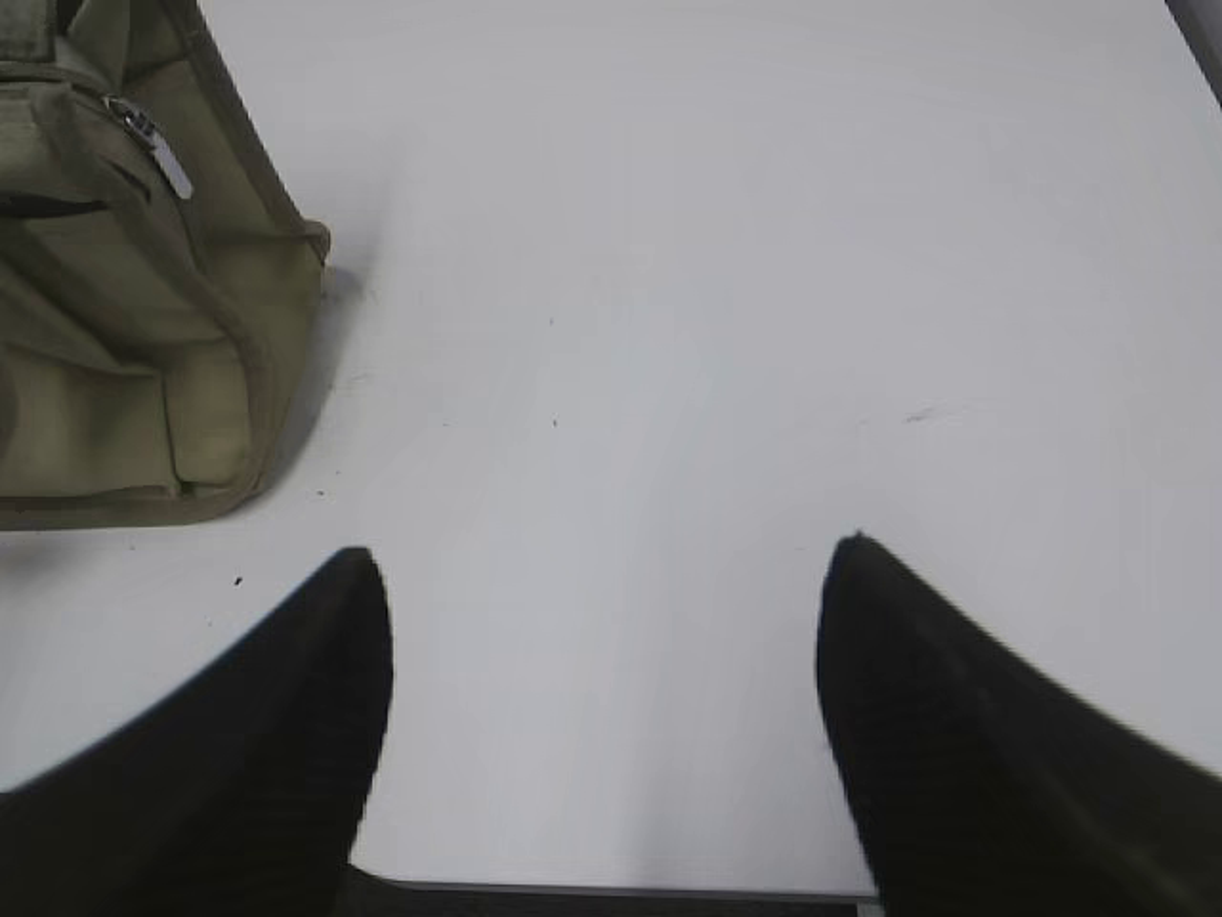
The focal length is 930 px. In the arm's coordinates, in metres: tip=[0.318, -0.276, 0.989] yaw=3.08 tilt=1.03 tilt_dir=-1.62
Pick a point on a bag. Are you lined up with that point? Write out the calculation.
Bag: at (117, 325)
Spot straight below the gripper: (612, 891)
Gap right in the picture ≈ -0.170 m
Gap up in the picture ≈ 0.173 m
Picture right, in the arm's axes = (cos(yaw), sin(yaw)) = (cos(3.08), sin(3.08)) = (-0.998, 0.062)
Picture up, in the arm's axes = (-sin(yaw), cos(yaw)) = (-0.062, -0.998)
Move = gap right * picture right + gap up * picture up = -0.170 * (-0.998, 0.062) + 0.173 * (-0.062, -0.998) = (0.159, -0.183) m
New position = tip + move = (0.318, -0.276) + (0.159, -0.183) = (0.477, -0.459) m
Distance to move = sqrt(0.159^2 + (-0.183)^2) = 0.242 m
Lined up (within 0.02 m)? 0.242 >= 0.02, so no
